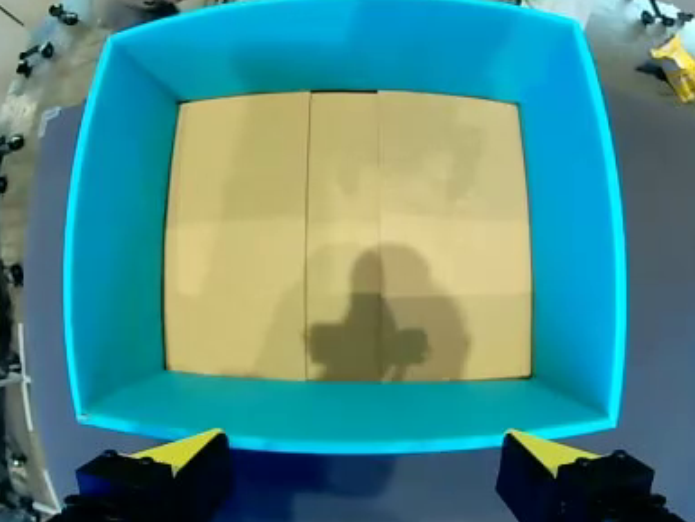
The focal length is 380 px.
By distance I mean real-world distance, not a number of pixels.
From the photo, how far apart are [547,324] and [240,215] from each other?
0.973 feet

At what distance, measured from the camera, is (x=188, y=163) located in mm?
356

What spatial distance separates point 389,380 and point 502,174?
22.4cm

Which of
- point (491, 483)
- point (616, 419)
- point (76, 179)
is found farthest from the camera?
point (491, 483)

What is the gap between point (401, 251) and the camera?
0.341 meters

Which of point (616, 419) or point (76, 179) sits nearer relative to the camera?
point (616, 419)

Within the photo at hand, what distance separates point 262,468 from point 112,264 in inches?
9.36

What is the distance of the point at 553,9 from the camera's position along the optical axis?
1090 millimetres

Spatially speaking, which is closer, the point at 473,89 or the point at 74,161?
the point at 74,161

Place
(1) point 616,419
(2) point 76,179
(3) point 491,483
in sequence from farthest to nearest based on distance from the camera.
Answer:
1. (3) point 491,483
2. (2) point 76,179
3. (1) point 616,419

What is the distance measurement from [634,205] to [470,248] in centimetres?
21.5

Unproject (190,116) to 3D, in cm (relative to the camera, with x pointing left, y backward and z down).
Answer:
(16.6, -36.0, -15.4)

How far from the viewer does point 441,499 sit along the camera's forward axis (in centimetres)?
32.2

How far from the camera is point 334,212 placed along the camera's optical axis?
34.6 centimetres

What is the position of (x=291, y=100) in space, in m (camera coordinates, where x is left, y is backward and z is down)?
(0.057, -0.356, -0.161)

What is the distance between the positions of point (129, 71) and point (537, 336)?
0.438 m

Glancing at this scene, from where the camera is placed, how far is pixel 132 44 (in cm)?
24.3

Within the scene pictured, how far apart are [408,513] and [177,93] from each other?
19.33 inches

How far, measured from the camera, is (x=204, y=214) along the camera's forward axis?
0.351 meters

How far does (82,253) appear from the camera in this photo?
22.6cm

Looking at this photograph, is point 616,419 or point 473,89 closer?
point 616,419

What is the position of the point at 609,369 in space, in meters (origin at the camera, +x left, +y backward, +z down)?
(-0.169, -0.197, 0.067)

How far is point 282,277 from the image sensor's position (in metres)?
0.343
